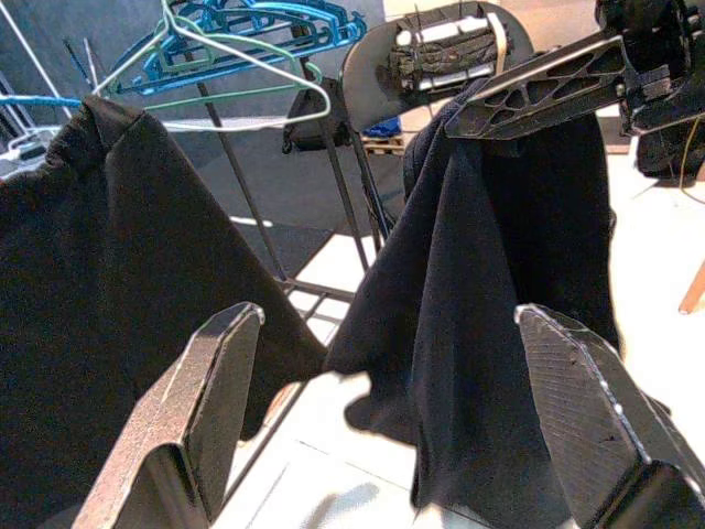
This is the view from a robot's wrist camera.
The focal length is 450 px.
For my depth test, please say which of point 316,445 and point 331,291 is the farther object.
point 331,291

How much distance separates the camera from point 215,446? No need to be exact.
77 mm

For this image, is the camera closer to point 119,209 or not, when compared with point 455,504?
yes

Quick one: depth of point 370,120? No need to be exact.
922 mm

please estimate depth for point 383,112
No need to be exact.
923 mm

How far is point 370,120 located from point 331,291? No need to be exact.
425 mm

